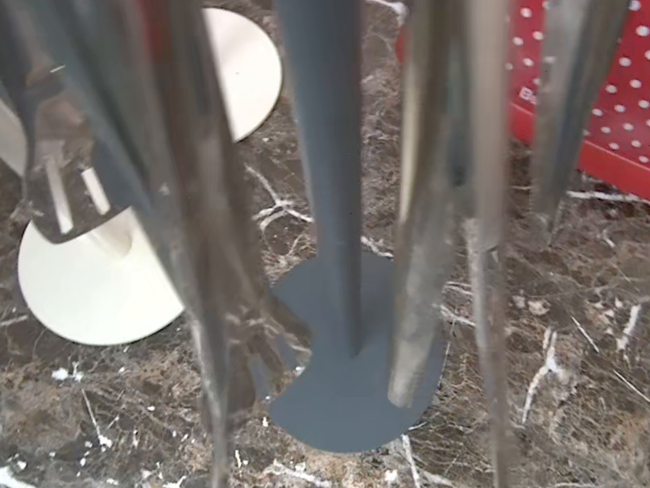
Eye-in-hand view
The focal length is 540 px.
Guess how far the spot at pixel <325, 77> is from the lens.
129 mm.
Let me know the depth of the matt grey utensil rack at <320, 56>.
123 mm.
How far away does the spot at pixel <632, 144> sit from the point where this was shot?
383 mm.
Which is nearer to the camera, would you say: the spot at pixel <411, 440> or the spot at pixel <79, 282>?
The spot at pixel <411, 440>.
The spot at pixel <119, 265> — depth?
424 mm.
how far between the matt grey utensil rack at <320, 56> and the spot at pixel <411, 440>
297 mm.
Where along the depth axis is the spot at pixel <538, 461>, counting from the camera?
349 mm.
